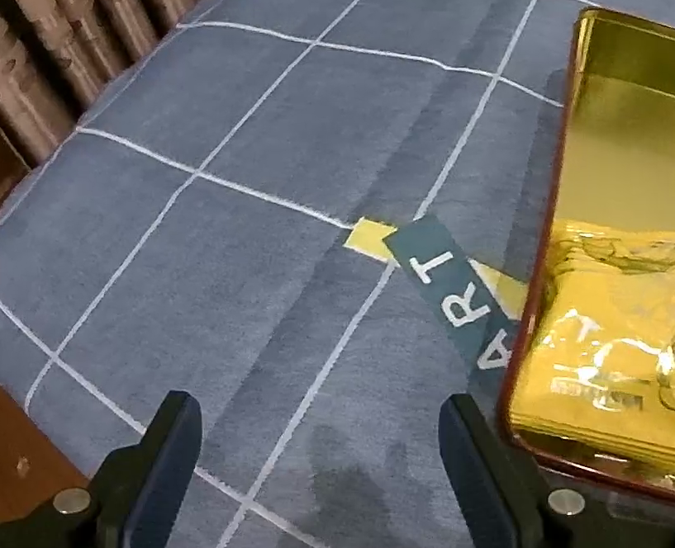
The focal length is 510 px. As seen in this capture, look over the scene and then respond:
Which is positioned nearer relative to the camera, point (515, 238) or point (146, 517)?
point (146, 517)

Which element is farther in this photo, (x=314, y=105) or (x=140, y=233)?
(x=314, y=105)

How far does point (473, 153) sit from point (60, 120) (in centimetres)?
68.7

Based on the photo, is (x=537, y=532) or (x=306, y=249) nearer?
(x=537, y=532)

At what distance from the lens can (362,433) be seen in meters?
0.19

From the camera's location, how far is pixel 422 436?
0.18 metres

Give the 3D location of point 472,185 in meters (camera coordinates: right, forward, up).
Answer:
(0.065, 0.236, 0.042)

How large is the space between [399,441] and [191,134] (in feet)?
0.70

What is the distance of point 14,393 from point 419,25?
1.092ft

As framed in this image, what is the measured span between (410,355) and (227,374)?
7.7cm

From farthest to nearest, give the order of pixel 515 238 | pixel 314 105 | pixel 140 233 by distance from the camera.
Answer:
pixel 314 105, pixel 140 233, pixel 515 238

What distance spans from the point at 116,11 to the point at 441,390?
0.77m

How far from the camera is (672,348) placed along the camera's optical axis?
143mm

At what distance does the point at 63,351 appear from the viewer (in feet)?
0.75

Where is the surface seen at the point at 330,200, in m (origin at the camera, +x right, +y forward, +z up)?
(-0.004, 0.246, 0.036)

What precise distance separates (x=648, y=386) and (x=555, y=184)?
0.262ft

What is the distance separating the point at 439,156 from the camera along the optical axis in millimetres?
248

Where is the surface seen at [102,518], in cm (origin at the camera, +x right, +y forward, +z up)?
(-3.7, 6.9, -4.0)

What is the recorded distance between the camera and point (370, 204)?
0.24 meters

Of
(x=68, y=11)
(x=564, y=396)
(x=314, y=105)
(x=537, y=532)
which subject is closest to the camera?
(x=537, y=532)

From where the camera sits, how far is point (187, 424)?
10.0 cm

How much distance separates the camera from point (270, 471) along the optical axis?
184 mm

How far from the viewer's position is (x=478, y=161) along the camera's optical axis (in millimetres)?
243
